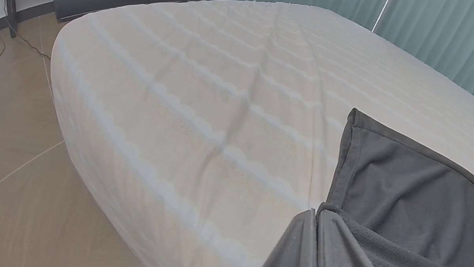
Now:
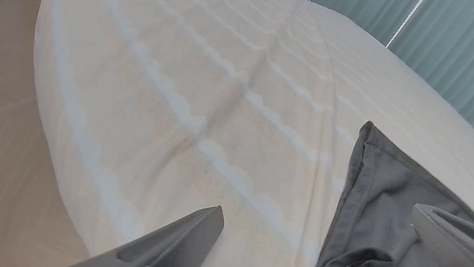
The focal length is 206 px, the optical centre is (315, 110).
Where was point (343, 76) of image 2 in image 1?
[329, 72]
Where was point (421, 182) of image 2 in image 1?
[408, 151]
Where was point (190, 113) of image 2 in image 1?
[212, 129]
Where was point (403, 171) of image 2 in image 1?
[389, 144]
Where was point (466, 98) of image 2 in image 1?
[459, 65]
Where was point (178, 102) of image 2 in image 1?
[202, 123]
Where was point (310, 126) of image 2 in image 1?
[304, 121]
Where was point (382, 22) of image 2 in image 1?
[364, 7]
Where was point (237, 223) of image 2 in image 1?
[261, 198]
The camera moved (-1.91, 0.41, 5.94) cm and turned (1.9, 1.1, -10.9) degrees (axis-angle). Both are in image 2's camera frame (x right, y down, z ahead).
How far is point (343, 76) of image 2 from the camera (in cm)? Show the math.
In image 1: (329, 72)
Lens distortion: small
Without the rotation = (329, 72) rotated by (-1.9, -1.1, 10.9) degrees = (331, 82)
Shift in x = 331 - 343 = -12 px
Pixels from centre = 331 - 315 = 16 px
Depth = (focal length * move right - pixels from centre * move ahead) / shift = (206 * (-1.91) - 16 * 5.94) / (-12) = (-393.46 - 95.04) / (-12) = -488.5 / (-12) = 40.7 cm
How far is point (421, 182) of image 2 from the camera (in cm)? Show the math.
In image 1: (408, 151)
Lens distortion: too large to triangulate
Depth by eye ≈ 26.8 cm
